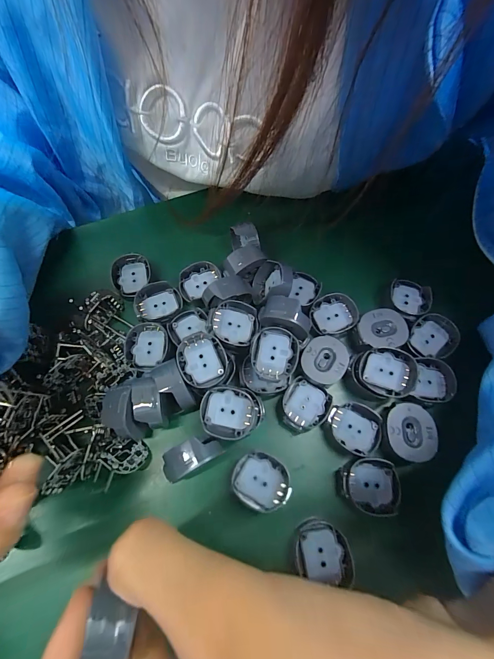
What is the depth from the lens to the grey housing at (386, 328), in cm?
17.9
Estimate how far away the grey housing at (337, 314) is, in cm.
18.6
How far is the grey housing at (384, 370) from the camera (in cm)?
16.2
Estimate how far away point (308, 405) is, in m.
0.161
